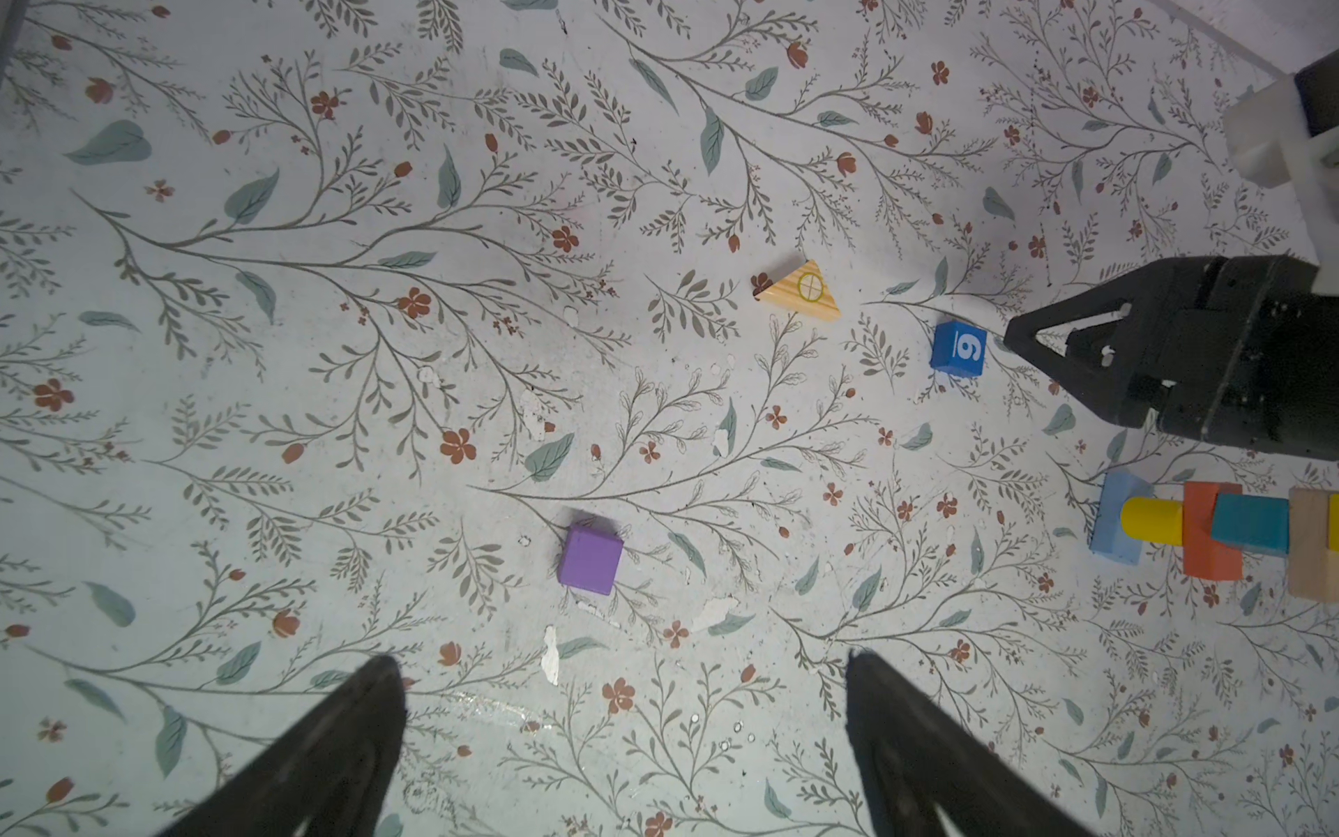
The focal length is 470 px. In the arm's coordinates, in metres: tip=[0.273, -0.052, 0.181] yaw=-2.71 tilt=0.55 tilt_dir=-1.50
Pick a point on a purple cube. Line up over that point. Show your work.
Purple cube: pixel (591, 558)
Going straight down, the gripper lands at: (560, 523)
Error right in the image ≈ 0.015 m
Error up in the image ≈ -0.016 m
Image right, in the arm's axes = (cos(yaw), sin(yaw)) = (cos(-2.71), sin(-2.71)) = (-0.908, -0.418)
Image up, in the arm's axes = (-sin(yaw), cos(yaw)) = (0.418, -0.908)
Move = error right · image right + error up · image up = 0.015 · (-0.908, -0.418) + (-0.016) · (0.418, -0.908) = (-0.020, 0.008) m
New position = tip + move = (0.273, -0.052) + (-0.020, 0.008) = (0.253, -0.044) m
Distance to move = √((-0.020)² + 0.008²) = 0.022 m
Lined up to begin with (within 0.02 m)? 0.022 ≥ 0.02, so no
